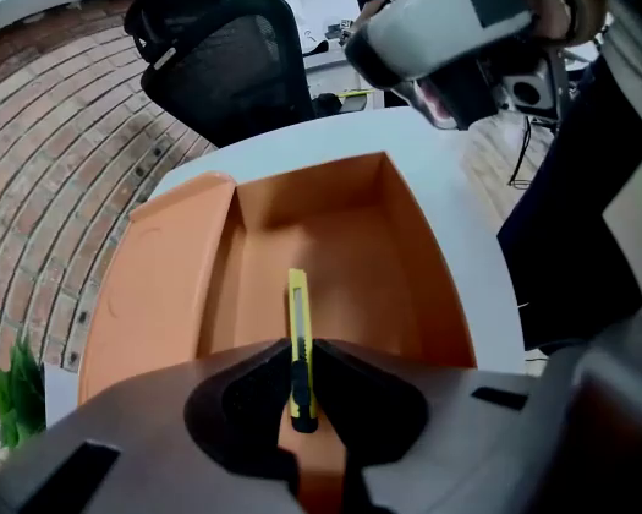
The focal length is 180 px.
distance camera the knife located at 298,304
~5 in

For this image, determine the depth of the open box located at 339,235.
~6 in

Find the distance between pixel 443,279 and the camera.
~3 in

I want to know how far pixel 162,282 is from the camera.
~4 in

